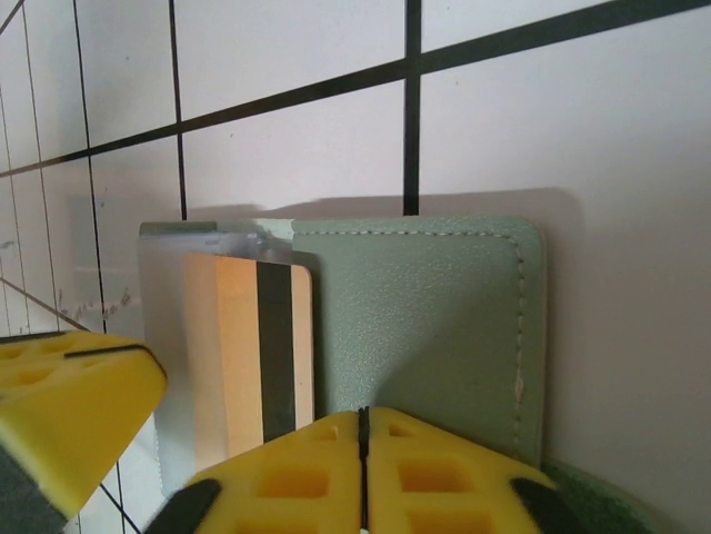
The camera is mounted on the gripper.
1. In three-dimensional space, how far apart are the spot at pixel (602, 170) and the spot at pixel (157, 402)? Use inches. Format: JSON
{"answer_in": 5}
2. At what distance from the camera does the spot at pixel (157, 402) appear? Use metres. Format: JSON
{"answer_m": 0.13}
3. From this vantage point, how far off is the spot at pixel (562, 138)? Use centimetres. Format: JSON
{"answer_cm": 7}
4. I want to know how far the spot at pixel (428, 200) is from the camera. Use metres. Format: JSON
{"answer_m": 0.09}
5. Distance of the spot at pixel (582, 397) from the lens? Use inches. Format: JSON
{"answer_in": 3}
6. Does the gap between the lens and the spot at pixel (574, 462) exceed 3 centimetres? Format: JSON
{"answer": true}
